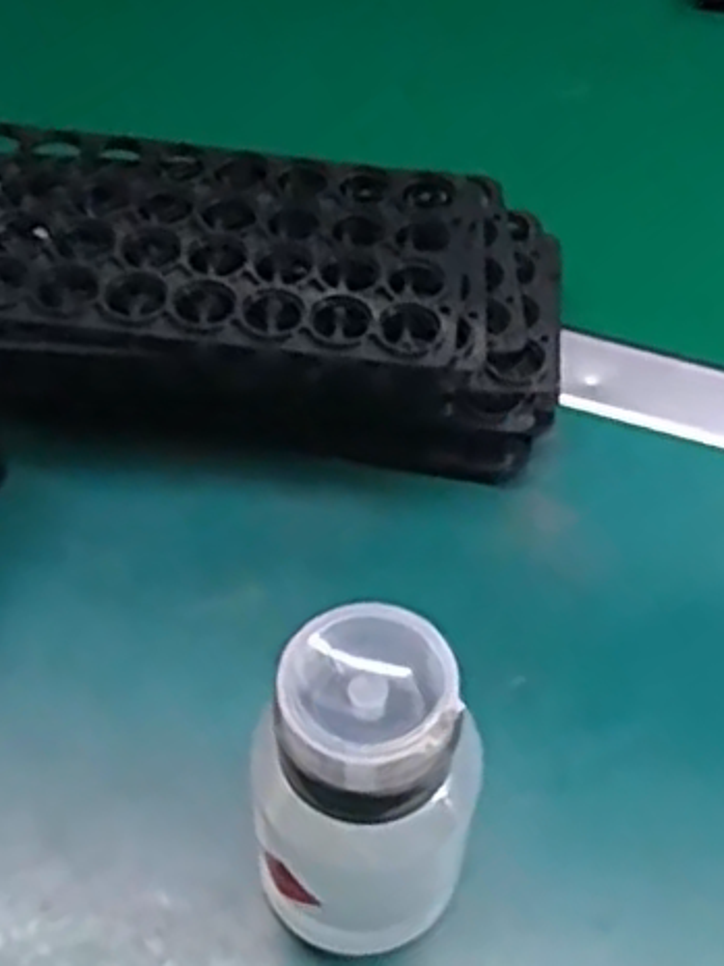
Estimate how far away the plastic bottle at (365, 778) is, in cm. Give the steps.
Opposite edges: (365, 602), (365, 956)
Real size ≈ 9.6 cm
Size in pixels = 956 - 602 = 354 px
Focal length ≈ 1240 px
Depth = focal length × real size / size in pixels = 1240 × 9.6 / 354 = 33.6 cm
